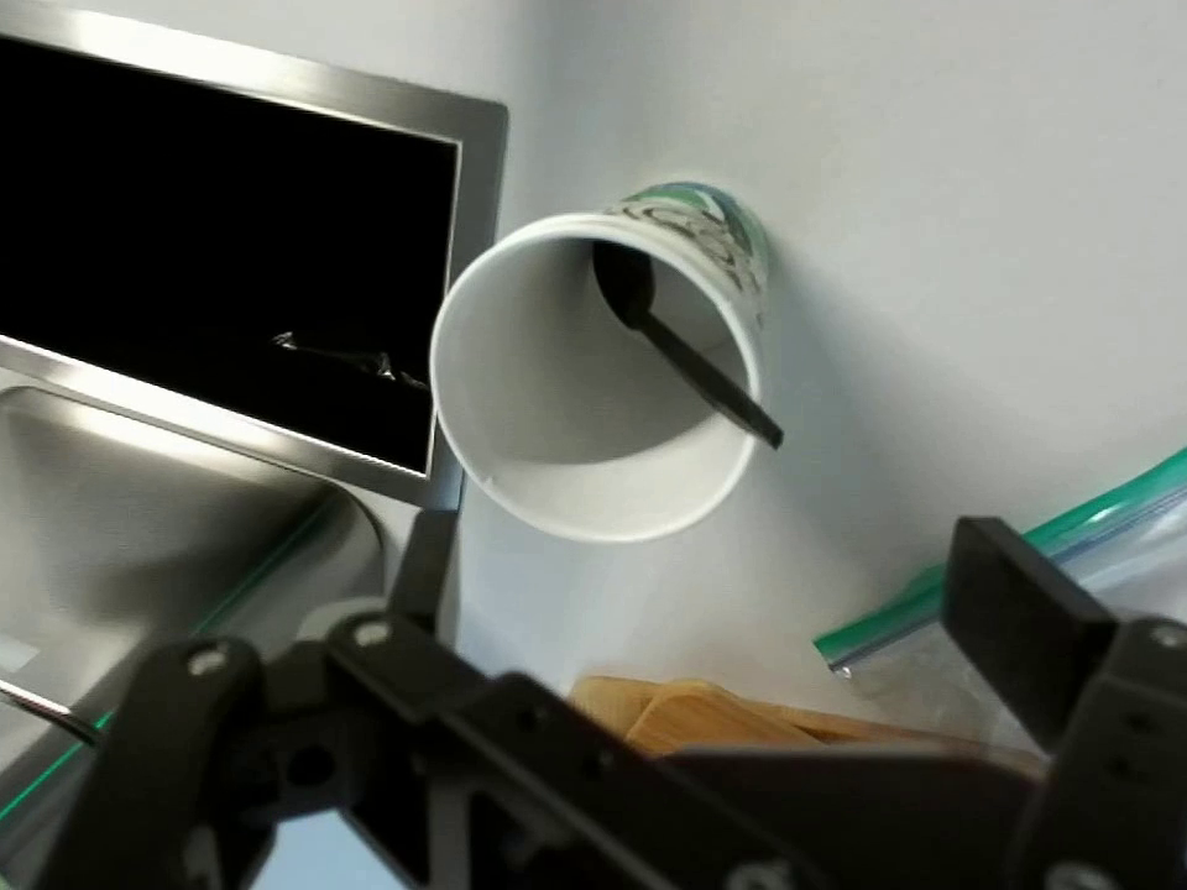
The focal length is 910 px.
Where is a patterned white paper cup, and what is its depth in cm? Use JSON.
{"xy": [518, 383], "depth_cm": 27.7}
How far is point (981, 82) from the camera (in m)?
0.28
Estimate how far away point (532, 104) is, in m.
0.33
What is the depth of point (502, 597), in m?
0.45
